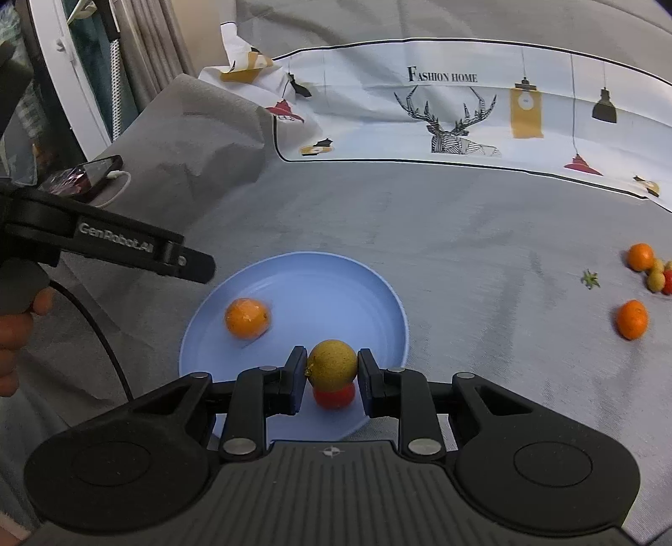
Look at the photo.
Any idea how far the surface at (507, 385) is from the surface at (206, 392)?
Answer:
8.9 inches
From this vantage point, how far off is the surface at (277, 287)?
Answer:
12.6 inches
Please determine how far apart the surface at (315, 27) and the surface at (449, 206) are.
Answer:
17.8 inches
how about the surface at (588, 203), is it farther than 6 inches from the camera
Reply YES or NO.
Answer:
YES
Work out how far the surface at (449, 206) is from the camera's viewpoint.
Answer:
15.0 inches
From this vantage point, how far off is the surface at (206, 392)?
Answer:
3.3 inches
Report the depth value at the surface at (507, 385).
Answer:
8.4 inches
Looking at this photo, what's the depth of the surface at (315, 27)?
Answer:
18.5 inches
